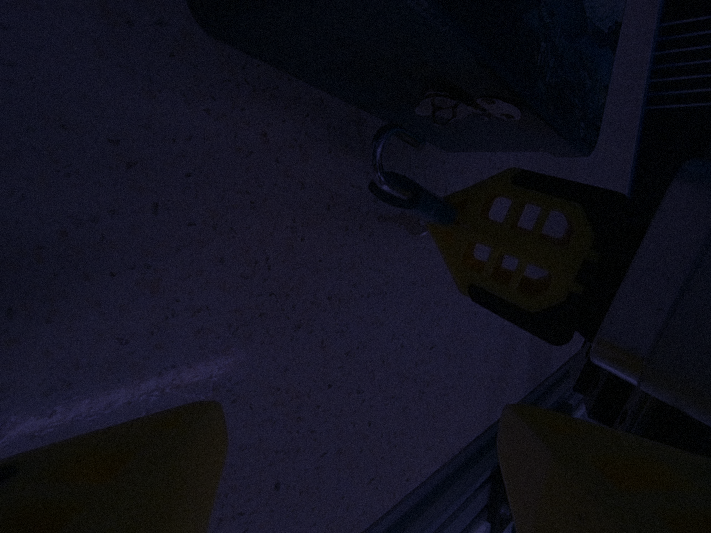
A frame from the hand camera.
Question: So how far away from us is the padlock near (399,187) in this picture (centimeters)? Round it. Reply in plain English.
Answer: That's 14 cm.

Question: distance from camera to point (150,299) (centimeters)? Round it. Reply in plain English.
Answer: Maybe 14 cm.

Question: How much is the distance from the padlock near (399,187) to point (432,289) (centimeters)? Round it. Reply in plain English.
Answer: Estimated: 13 cm.

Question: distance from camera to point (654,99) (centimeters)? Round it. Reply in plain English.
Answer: It's about 62 cm away.

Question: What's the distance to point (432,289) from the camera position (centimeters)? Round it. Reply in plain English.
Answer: It's roughly 26 cm from the lens.

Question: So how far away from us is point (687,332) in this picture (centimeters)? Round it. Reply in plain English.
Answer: Somewhere near 7 cm.

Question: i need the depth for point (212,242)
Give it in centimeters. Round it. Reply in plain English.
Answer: Point (212,242) sits about 15 cm away.

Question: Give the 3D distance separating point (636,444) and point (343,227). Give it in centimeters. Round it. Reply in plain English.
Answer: That's roughly 14 cm.

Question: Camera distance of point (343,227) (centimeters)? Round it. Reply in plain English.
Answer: That's 19 cm.

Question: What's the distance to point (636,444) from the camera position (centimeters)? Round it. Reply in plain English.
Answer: The camera is 7 cm from point (636,444).

